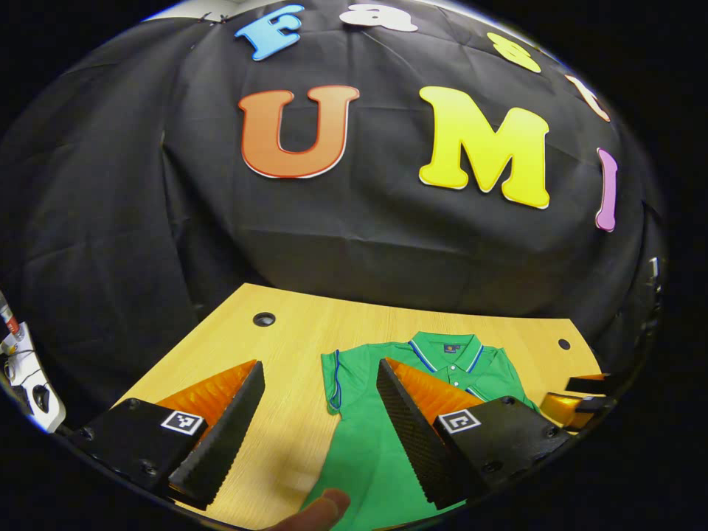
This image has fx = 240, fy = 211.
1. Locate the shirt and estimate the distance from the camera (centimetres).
(371, 442), 23.1 centimetres
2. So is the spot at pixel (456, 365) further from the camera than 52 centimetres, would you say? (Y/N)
N
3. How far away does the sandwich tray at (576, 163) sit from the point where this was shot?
not in the image
